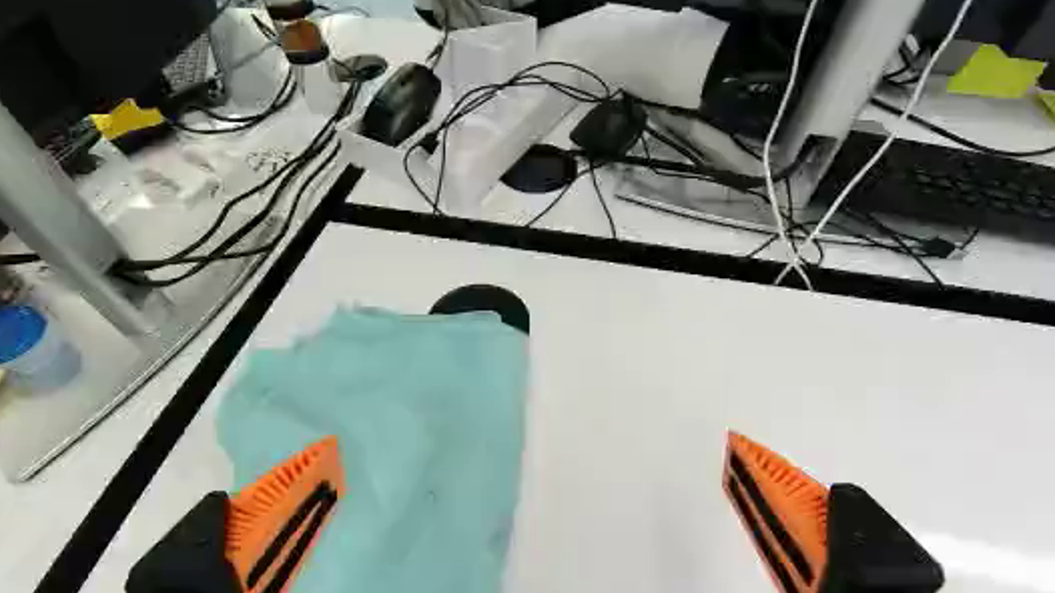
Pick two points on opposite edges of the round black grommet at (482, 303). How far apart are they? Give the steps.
Real size ≈ 7.5 cm
Edges: (443, 295), (528, 313)
Apparent size = sqrt((528 - 443)^2 + (313 - 295)^2) = 87 px
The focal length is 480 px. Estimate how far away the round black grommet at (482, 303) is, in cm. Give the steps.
Distance from the camera = focal length * real size / apparent size = 480 * 7.5 / 87 = 41.4 cm
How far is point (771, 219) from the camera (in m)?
0.458
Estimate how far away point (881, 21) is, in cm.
32.1
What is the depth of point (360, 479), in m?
0.305
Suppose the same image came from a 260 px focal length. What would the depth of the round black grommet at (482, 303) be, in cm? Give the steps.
Distance from the camera = focal length * real size / apparent size = 260 * 7.5 / 87 = 22.4 cm
